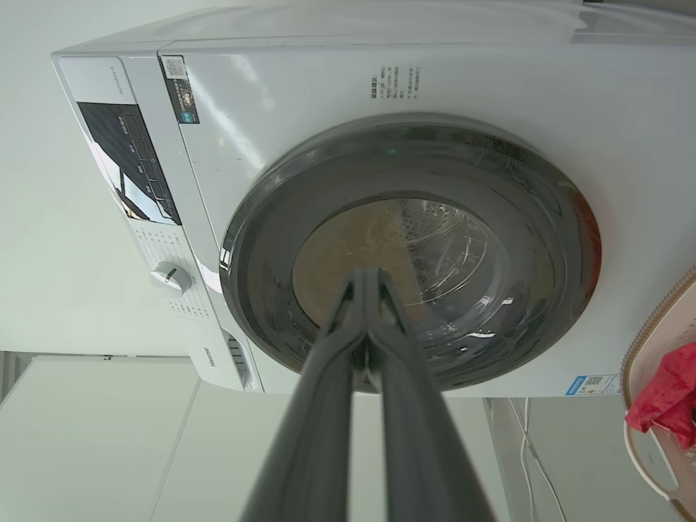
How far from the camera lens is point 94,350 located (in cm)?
167.7

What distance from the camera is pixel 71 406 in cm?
139.5

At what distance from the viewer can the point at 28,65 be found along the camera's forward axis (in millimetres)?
923

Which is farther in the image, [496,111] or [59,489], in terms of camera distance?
[59,489]

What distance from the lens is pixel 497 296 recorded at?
1.779ft

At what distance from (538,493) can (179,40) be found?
146.7cm

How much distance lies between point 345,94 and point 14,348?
2.11 metres

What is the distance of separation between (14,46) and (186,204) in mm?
877

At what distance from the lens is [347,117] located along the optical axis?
1.254 feet

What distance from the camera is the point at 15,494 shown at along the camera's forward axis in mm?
1121

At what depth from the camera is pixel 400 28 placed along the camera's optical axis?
0.41 meters

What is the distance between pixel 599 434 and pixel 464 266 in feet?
2.06

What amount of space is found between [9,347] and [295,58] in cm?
210.5

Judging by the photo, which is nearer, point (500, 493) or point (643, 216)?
point (643, 216)

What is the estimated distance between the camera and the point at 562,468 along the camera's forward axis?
100.9cm

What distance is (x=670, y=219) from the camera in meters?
0.44

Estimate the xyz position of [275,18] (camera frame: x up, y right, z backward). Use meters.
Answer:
(0.348, -0.104, -0.527)

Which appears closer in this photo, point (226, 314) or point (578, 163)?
point (578, 163)

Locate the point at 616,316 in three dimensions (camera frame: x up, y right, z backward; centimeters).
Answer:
(-8.6, 41.8, -55.7)

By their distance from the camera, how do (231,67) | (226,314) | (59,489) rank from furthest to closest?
(59,489) > (226,314) > (231,67)

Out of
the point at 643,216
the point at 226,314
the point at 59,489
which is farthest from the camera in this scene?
the point at 59,489

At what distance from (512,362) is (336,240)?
0.34m

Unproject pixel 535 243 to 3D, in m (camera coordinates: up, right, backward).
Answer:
(0.021, 0.222, -0.432)
